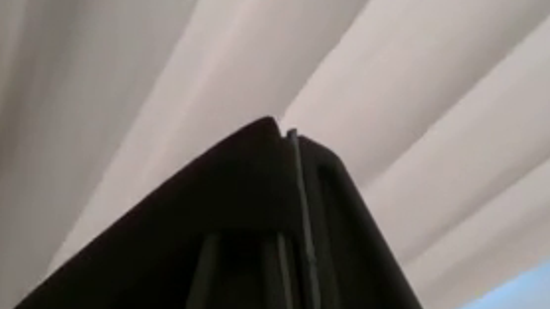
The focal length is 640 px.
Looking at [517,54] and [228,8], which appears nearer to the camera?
[228,8]

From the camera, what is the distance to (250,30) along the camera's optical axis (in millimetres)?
633

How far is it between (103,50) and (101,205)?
238mm

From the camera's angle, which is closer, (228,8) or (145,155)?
(228,8)

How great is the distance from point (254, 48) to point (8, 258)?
518 mm

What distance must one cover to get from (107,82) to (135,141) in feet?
0.279

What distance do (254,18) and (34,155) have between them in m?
0.329

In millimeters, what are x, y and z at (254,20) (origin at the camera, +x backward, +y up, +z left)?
(-624, 127, 19)

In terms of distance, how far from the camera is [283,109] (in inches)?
28.48

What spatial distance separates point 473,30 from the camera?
0.669 meters

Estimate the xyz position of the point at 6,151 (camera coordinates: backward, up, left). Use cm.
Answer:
(-78.1, 0.3, 33.0)

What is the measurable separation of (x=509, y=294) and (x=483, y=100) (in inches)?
21.05

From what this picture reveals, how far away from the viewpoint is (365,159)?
825 millimetres

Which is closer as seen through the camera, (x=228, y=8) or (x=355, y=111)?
(x=228, y=8)

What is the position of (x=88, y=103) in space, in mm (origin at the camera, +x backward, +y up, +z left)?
(-678, 53, 197)

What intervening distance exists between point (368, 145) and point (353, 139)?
0.092 feet

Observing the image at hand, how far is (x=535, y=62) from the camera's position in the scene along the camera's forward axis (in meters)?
0.713

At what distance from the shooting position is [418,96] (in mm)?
742

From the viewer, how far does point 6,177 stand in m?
0.809

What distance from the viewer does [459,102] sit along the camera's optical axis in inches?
29.83

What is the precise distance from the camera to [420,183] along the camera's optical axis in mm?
885
